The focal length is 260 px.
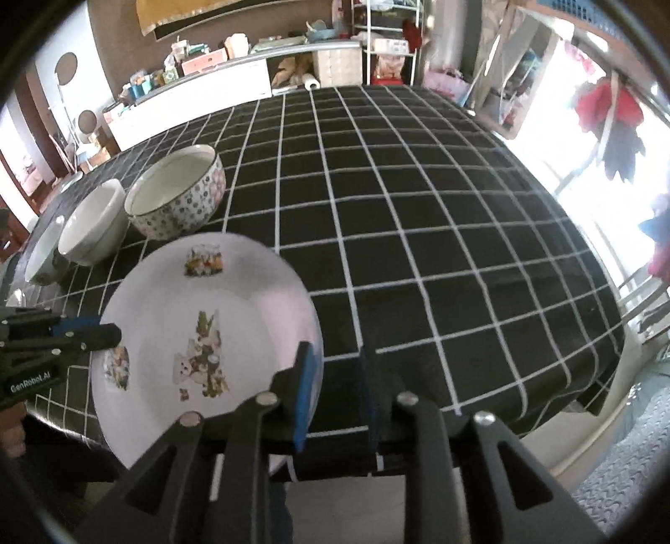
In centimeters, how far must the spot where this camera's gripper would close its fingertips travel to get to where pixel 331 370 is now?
3.3

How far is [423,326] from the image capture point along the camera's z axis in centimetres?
16.8

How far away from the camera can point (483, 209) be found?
0.23m

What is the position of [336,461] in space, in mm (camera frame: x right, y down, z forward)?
(0, 105, 125)

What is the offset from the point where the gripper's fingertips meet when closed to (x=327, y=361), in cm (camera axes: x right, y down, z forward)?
(-0.7, 1.4, 3.1)

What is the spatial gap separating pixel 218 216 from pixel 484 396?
0.914ft

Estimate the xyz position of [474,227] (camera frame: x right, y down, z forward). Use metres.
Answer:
(0.131, -0.053, 0.214)

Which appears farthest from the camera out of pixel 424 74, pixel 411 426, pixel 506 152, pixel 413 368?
pixel 424 74

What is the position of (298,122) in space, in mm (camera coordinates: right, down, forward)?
(-58, -246, 333)

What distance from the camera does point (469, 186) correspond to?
246 mm

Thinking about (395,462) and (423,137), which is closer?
(395,462)

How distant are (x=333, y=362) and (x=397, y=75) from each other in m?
1.81

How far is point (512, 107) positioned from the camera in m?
1.30

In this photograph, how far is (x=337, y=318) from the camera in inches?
6.90

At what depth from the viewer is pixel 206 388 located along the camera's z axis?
0.469 ft

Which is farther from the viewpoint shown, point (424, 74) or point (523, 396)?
point (424, 74)

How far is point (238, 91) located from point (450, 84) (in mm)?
1334

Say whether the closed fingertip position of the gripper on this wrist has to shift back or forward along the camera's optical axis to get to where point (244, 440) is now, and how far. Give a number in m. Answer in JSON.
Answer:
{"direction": "back", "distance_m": 0.071}

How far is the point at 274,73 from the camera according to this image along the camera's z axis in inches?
48.87

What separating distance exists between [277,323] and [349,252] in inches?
3.33

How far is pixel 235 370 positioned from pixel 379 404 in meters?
0.11

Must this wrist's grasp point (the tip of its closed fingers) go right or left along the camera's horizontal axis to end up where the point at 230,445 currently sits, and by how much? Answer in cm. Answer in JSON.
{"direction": "left", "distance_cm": 3.0}

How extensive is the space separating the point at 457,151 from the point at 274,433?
0.36m

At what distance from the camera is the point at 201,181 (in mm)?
175

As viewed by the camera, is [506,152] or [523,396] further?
[506,152]

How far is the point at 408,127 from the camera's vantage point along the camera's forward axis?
317 mm

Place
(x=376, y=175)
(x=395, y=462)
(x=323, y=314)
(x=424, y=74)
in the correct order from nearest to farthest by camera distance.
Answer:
1. (x=395, y=462)
2. (x=323, y=314)
3. (x=376, y=175)
4. (x=424, y=74)
